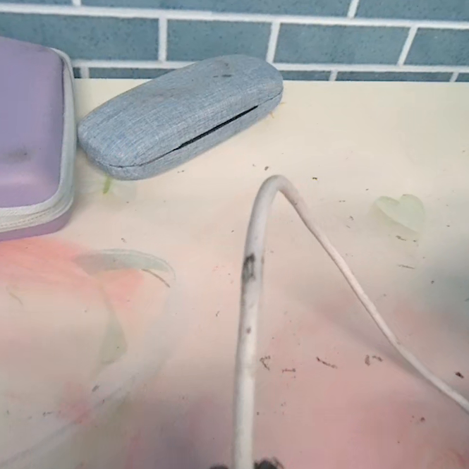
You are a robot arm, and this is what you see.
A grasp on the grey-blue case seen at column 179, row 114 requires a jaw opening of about 5.8 centimetres.
